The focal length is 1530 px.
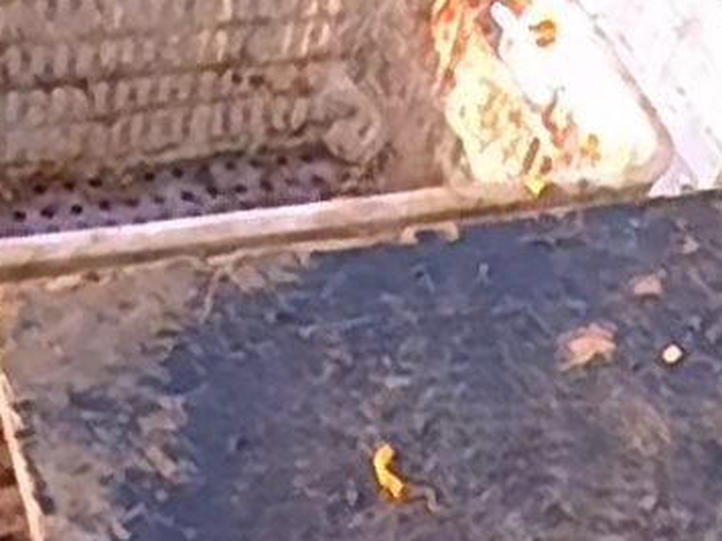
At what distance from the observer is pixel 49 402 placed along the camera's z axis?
2.070 ft

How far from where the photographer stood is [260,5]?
3.657ft

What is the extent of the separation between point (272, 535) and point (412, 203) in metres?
0.224

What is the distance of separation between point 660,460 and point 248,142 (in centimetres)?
59.2

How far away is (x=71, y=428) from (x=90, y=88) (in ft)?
1.713

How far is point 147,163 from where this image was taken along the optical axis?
1.178 m

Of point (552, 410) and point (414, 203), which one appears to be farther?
point (414, 203)

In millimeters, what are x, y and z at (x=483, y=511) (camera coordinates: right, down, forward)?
(51, 101, 648)

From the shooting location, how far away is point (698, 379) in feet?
2.382

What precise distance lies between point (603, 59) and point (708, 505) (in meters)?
0.327

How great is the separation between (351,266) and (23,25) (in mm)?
423

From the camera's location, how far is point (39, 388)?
2.079 ft

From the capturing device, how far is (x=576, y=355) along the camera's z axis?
0.722 meters

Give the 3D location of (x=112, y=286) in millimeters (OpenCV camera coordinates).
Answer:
(-111, 7, 678)

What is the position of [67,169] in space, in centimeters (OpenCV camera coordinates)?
(-22.3, -7.7, 114.7)

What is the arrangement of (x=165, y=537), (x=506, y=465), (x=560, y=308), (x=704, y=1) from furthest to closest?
1. (x=704, y=1)
2. (x=560, y=308)
3. (x=506, y=465)
4. (x=165, y=537)

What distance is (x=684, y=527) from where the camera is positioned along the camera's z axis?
666 millimetres

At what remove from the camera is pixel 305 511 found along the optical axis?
2.060ft

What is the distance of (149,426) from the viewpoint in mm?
638

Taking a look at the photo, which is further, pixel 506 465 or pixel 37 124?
pixel 37 124

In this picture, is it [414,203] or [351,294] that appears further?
[414,203]

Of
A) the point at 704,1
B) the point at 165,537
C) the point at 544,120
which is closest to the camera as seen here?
the point at 165,537

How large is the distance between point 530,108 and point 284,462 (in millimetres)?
402
